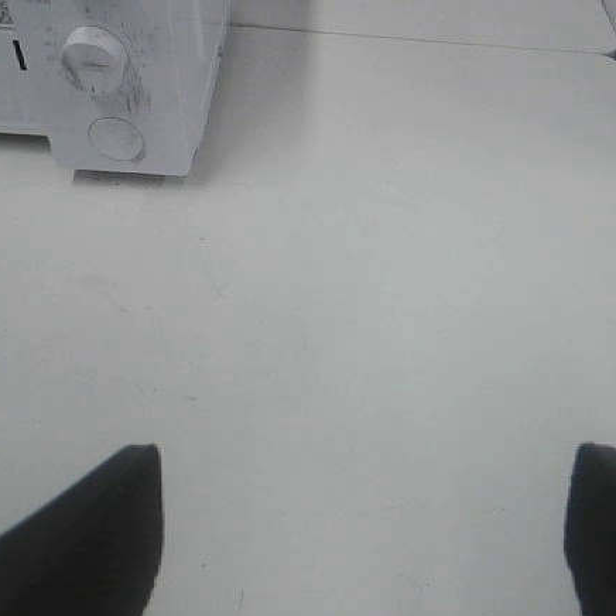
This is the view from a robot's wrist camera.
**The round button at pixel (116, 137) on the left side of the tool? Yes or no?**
yes

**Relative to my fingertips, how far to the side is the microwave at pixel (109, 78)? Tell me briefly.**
Estimate: 148 millimetres left.

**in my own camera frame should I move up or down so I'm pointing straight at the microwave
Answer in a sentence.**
Move up in the image.

